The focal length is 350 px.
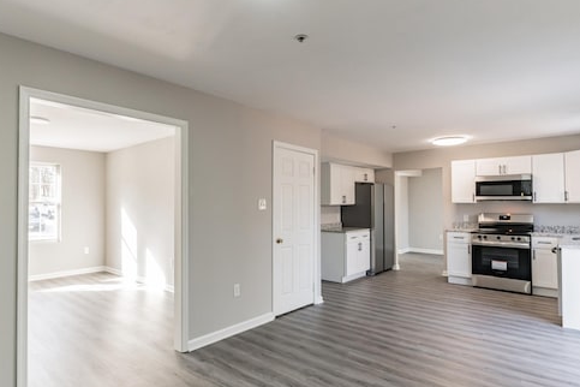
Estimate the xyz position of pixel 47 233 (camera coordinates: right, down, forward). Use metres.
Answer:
(-4.73, 0.78, 6.34)

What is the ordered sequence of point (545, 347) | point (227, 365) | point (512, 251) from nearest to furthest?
point (227, 365) < point (545, 347) < point (512, 251)

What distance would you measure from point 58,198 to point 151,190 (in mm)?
2119

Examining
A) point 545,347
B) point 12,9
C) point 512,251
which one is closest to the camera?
point 12,9

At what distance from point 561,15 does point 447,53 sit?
2.17ft

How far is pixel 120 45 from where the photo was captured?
7.89 feet

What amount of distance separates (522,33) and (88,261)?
7591 millimetres

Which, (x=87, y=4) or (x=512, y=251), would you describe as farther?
(x=512, y=251)

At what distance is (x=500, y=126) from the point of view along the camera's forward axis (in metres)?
5.51

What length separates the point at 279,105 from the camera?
4058 millimetres

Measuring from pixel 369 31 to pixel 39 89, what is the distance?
91.3 inches

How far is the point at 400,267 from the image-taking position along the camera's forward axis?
8.21 meters

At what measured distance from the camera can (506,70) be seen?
318 cm

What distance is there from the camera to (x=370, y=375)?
301cm

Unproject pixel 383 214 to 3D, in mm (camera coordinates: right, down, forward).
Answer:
(1893, 433, 7510)

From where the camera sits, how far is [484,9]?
7.10 ft

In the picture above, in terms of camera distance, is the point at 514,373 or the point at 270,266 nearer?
the point at 514,373

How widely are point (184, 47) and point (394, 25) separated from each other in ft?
4.73

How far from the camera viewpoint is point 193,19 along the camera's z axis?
2.13m

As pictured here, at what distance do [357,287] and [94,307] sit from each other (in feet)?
13.6

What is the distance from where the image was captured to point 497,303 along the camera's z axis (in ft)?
18.0

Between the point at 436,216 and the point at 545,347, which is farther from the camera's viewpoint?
the point at 436,216

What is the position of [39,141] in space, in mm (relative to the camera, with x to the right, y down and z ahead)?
(-4428, -922, 5718)
